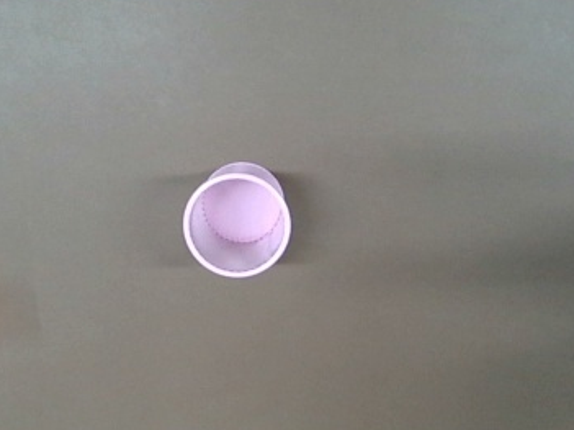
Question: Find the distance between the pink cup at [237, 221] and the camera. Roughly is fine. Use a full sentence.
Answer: Relative to the camera, the pink cup at [237, 221] sits at a depth of 25 inches.

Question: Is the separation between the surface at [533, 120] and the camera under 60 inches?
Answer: yes

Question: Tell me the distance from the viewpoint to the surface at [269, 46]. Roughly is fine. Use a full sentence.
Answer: The estimated depth of the surface at [269, 46] from the camera is 24 inches.

